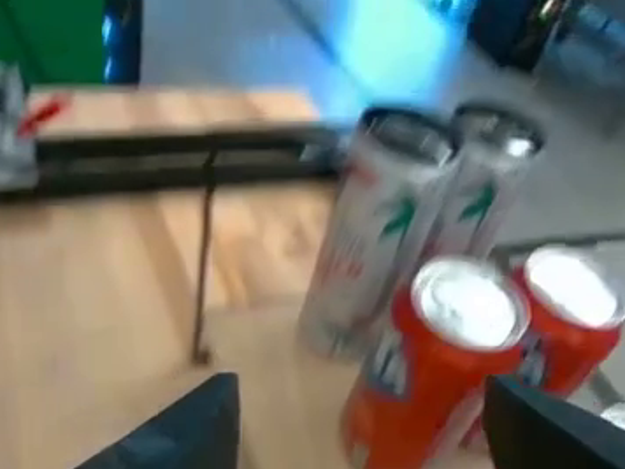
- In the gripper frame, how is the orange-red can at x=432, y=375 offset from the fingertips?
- Right 37 mm, then down 62 mm, then forward 128 mm
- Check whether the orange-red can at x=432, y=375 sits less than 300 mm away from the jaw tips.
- Yes
